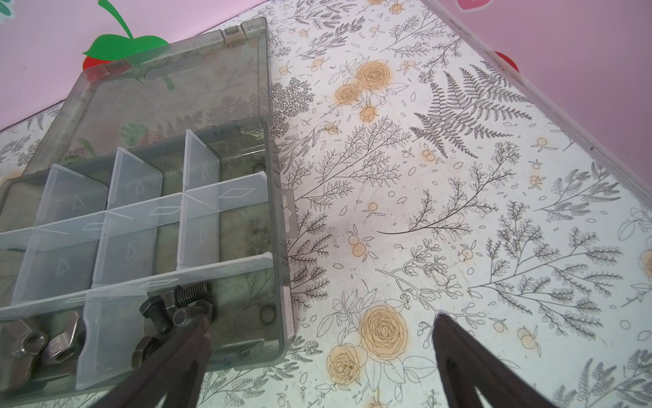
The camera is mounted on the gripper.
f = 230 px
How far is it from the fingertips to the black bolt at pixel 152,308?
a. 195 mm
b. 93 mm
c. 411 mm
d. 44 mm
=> a.
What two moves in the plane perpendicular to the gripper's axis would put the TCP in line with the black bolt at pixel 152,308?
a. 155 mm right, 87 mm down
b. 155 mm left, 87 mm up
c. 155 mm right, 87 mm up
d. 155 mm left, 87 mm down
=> d.
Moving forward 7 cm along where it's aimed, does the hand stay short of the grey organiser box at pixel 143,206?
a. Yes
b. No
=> a.
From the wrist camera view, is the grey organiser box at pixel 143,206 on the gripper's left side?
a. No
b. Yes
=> b.
